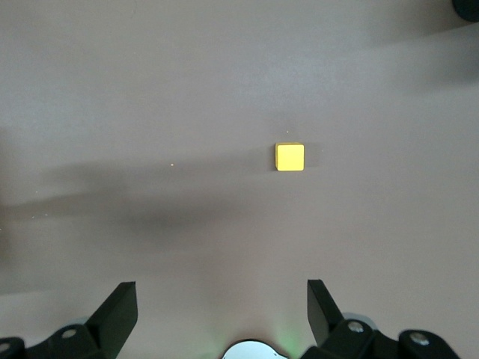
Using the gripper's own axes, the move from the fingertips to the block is 10.6 centimeters to the right, 5.9 centimeters up and 38.8 centimeters forward.
